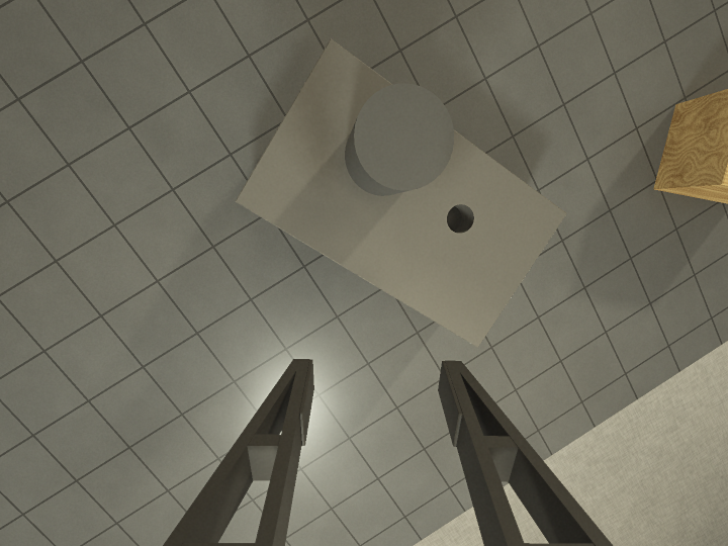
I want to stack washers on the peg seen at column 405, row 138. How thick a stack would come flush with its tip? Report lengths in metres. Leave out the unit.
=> 0.040
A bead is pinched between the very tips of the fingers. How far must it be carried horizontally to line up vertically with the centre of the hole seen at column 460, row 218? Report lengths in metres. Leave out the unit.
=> 0.067
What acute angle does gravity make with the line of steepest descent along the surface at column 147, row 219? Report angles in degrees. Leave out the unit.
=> 90
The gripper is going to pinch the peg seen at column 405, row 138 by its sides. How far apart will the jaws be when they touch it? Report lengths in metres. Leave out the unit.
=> 0.035
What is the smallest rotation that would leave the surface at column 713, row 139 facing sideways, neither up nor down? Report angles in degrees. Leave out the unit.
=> 0
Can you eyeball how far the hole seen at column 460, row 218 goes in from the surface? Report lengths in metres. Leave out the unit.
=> 0.015
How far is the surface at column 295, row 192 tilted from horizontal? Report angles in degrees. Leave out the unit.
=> 0
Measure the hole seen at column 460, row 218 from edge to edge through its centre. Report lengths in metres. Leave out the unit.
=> 0.014
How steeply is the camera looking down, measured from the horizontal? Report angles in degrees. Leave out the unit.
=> 78
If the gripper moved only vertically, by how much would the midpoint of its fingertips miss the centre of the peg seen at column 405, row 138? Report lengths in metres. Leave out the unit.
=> 0.072
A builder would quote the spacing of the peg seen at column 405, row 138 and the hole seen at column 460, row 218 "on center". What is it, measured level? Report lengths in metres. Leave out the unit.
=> 0.047
